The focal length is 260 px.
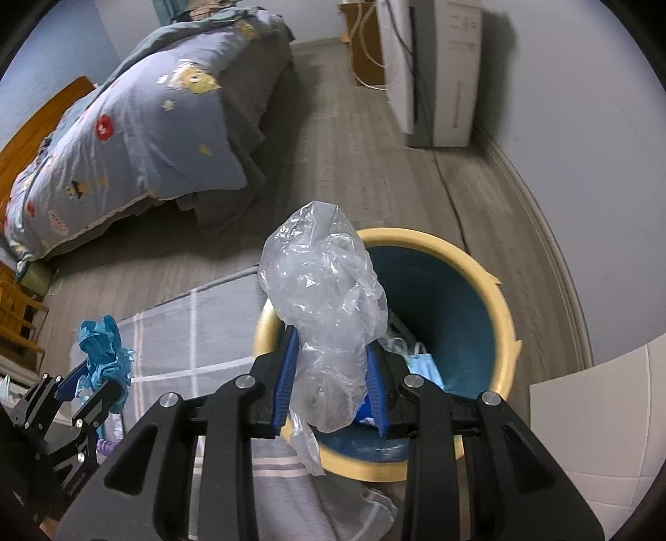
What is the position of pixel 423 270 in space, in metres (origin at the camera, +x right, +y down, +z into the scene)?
(0.113, -0.003, 0.295)

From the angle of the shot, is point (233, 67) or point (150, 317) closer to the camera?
point (150, 317)

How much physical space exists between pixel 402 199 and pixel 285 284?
2.017ft

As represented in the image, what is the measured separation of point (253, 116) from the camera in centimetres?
77.1

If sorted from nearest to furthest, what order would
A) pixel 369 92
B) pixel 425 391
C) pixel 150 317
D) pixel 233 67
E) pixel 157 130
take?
pixel 425 391
pixel 150 317
pixel 157 130
pixel 233 67
pixel 369 92

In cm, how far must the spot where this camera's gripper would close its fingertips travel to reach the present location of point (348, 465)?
13.8

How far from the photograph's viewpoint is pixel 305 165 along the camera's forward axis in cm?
78.8

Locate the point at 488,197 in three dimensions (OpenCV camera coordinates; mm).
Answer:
(455, -216, 606)

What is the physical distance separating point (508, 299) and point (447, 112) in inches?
22.67

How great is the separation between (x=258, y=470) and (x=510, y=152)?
0.889 meters

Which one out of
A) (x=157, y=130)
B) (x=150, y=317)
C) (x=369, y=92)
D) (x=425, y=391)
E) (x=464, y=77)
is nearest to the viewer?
(x=425, y=391)

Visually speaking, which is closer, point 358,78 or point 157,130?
point 157,130

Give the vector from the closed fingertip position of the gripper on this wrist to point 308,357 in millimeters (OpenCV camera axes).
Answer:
(-10, 1, -21)

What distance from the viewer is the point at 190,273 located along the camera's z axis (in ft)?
2.148

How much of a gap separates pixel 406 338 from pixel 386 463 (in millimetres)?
239

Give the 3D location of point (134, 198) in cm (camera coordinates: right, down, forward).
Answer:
(-55.3, -21.0, 54.8)

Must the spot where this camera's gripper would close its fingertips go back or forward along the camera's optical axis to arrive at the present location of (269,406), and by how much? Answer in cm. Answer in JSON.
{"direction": "back", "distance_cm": 6.2}

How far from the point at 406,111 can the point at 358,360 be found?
80.3cm

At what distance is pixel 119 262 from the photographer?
0.758m

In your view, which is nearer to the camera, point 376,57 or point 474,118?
point 474,118

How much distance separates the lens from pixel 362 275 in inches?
4.23

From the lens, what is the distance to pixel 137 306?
0.637m

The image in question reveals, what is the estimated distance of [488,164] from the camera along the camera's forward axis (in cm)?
67.0

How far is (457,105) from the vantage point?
589mm

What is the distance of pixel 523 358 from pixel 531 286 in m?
0.178

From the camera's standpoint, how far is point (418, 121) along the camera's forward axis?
0.663m

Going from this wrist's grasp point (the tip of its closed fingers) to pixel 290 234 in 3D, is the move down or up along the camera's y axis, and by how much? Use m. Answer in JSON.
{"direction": "up", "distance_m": 0.054}
